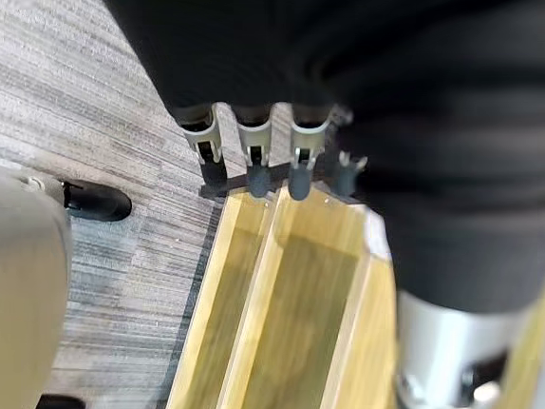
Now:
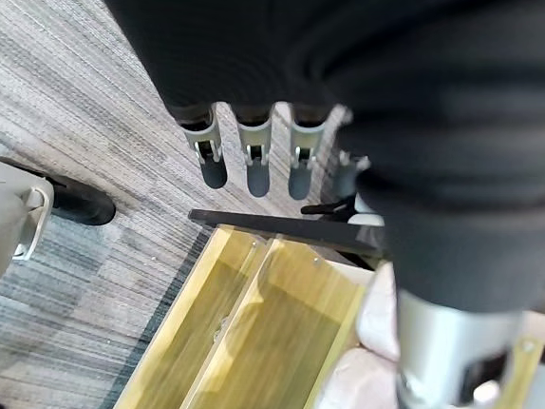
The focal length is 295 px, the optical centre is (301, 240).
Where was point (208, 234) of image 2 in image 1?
[221, 206]
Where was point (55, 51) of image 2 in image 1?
[39, 64]
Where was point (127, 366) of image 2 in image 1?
[178, 342]
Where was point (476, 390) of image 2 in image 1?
on the gripper
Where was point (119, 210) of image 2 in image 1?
[135, 202]
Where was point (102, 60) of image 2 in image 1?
[83, 60]
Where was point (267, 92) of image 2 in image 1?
on the gripper
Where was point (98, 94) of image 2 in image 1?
[88, 95]
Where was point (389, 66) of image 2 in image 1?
on the gripper
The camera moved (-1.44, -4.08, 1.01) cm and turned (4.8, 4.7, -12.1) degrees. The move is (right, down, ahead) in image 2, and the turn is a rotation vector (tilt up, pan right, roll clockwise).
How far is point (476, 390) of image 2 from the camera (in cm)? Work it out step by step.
Match in image 1: it moves with the camera, so can't triangulate
Estimated depth: about 7.0 cm
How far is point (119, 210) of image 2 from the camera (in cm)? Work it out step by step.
Match in image 1: (135, 202)
Lens distortion: small
Without the rotation = (135, 202) rotated by (-4.8, -4.7, 12.1) degrees = (114, 188)
Disparity in y = 188 - 210 = -22 px
Pixels from centre = 188 - 240 = -52 px
Depth = (focal length * move down - pixels from centre * move ahead) / disparity = (295 * (-4.08) - (-52) * 1.01) / (-22) = (-1203.6 - (-52.52)) / (-22) = -1151.08 / (-22) = 52.3 cm
